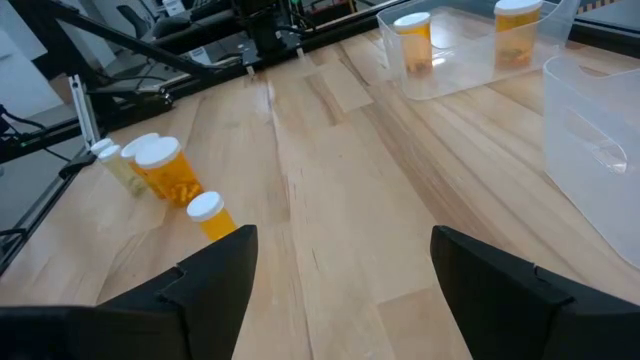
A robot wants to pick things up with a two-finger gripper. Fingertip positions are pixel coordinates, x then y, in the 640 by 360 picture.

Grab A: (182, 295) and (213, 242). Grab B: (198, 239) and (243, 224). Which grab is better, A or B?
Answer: B

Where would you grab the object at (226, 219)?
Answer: [[187, 240], [255, 221]]

